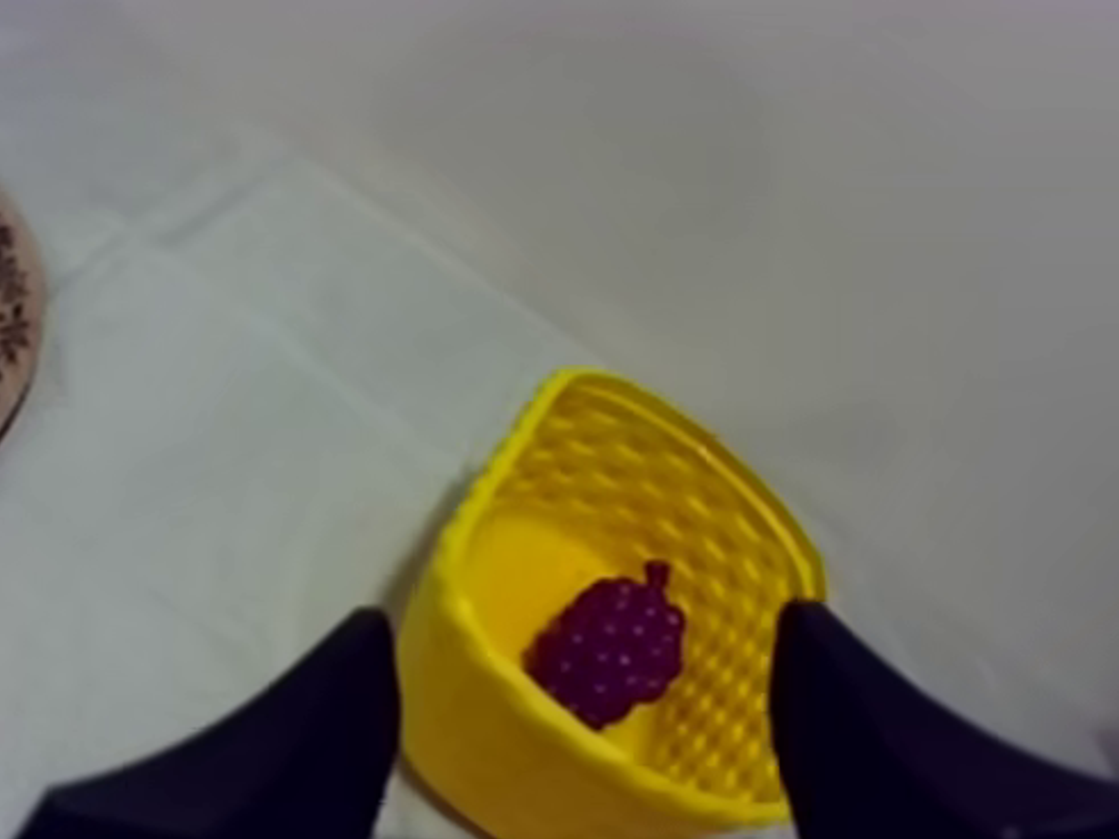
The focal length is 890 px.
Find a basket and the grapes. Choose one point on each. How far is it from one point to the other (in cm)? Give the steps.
Basket: pixel (493, 732), depth ≈ 29.0 cm
Grapes: pixel (614, 644), depth ≈ 40.8 cm
Gap in the image plane ≈ 4.1 cm
Depth gap = 40.8 - 29.0 = 11.8 cm
Distance = √(gap in the image plane² + depth gap²) = √(4.1² + 11.8²) = 12.5 cm
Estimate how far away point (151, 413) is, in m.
0.378
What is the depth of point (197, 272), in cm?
45.4
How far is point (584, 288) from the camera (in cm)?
63.2
